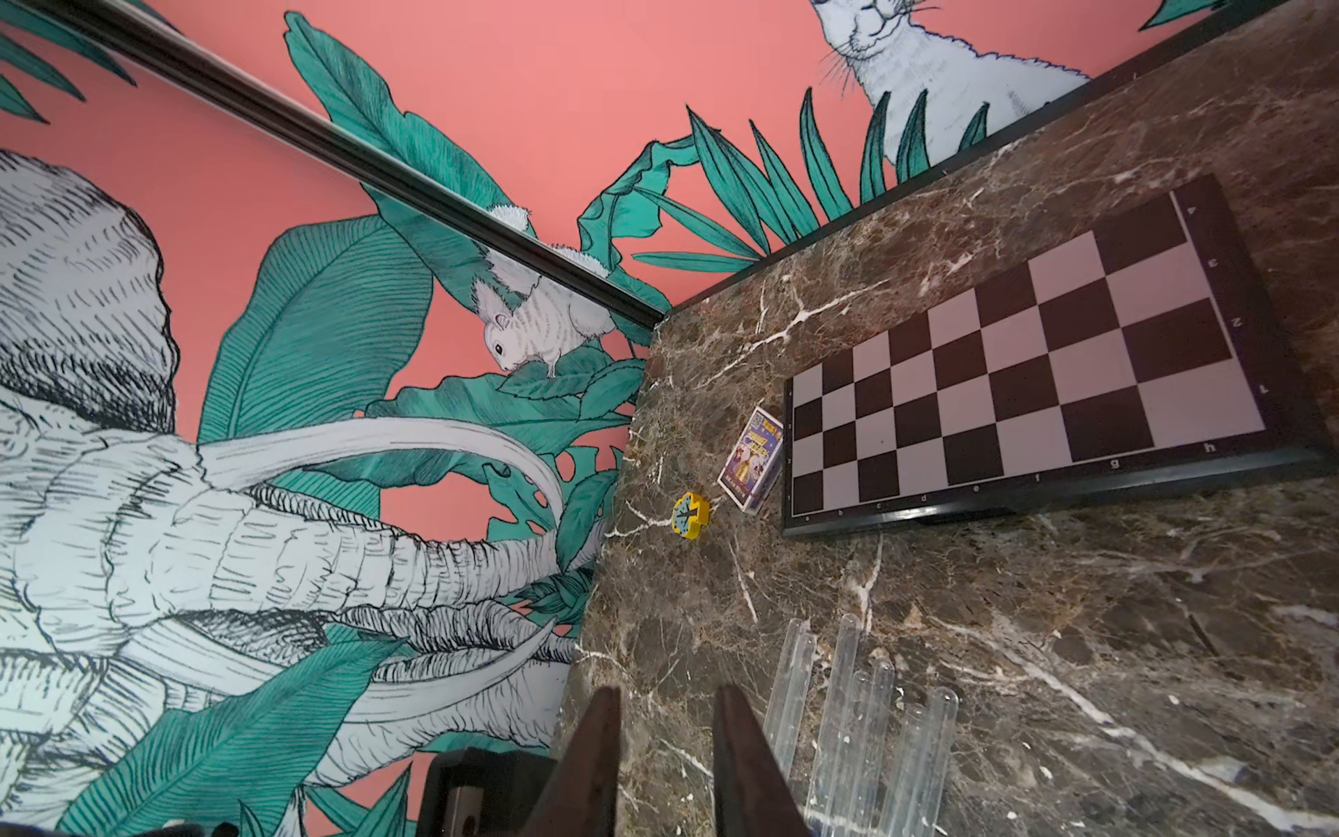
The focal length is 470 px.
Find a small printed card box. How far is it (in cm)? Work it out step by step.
Pixel: (753, 460)
Edges: (733, 502), (778, 418)
Span in the image = sqrt((778 - 733)**2 + (502 - 418)**2) = 95 px
True span ~ 9.1 cm
Distance from the camera = focal length * true span / span in the image = 470 * 9.1 / 95 = 45.0 cm
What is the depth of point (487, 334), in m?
0.726
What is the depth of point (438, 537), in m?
0.669
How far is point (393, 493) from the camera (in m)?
0.645
